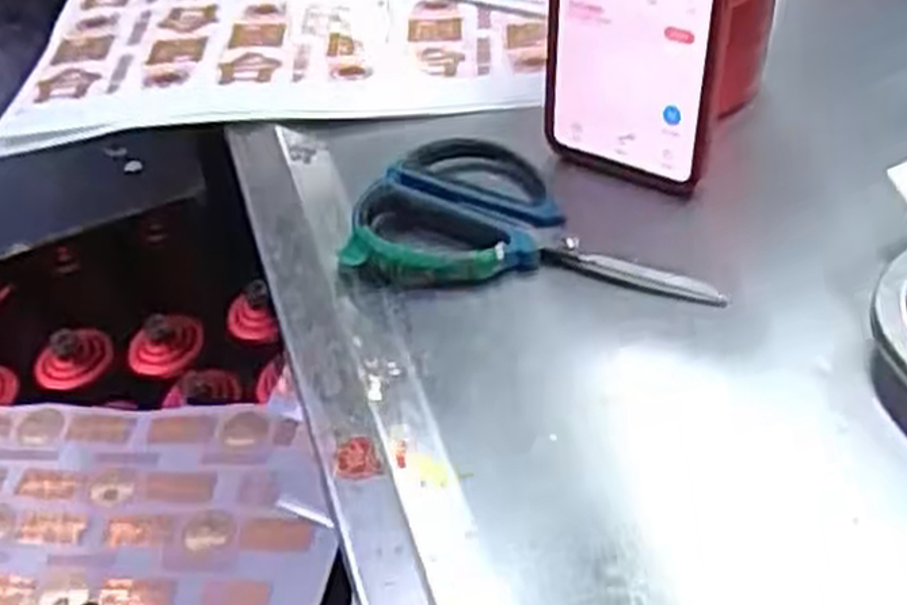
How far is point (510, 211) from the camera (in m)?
0.47
